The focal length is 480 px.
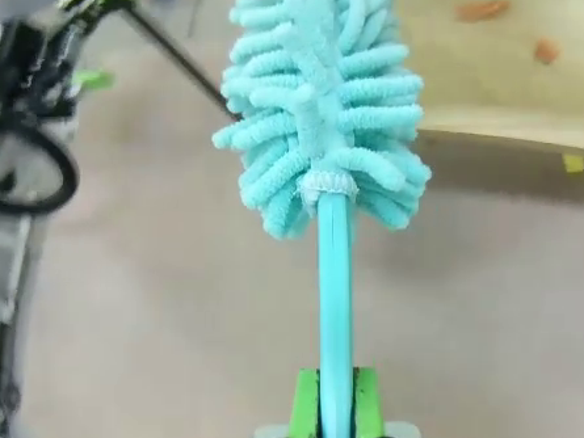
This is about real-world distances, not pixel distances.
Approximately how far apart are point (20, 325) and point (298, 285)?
188.9 centimetres

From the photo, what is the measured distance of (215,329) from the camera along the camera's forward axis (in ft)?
1.668

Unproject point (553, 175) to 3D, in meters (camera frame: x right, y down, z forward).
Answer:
(0.257, -0.048, 0.421)

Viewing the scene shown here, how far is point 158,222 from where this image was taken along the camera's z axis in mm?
574

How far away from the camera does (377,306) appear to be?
0.453m

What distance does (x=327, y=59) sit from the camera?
0.454 feet

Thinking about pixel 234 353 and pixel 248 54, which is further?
pixel 234 353

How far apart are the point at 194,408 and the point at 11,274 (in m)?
1.834

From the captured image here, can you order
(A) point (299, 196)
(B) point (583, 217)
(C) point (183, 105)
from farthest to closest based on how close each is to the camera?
(C) point (183, 105) > (B) point (583, 217) > (A) point (299, 196)

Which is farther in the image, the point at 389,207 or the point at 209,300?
the point at 209,300

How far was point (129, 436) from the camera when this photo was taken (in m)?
0.516

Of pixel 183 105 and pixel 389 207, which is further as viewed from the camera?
pixel 183 105

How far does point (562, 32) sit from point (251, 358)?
0.423m

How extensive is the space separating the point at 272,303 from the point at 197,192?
168mm

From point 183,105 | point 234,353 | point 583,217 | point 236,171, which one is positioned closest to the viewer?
point 583,217

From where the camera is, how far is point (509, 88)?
0.298 metres

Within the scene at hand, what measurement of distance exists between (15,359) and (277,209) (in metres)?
2.187

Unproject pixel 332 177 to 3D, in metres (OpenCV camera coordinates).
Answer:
(0.011, -0.012, 0.131)

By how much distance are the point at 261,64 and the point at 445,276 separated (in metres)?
0.348

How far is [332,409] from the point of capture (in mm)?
120

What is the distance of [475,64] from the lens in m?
0.311

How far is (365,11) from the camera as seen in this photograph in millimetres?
142

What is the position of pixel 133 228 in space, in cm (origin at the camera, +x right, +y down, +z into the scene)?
(-20.3, 1.0, 58.6)
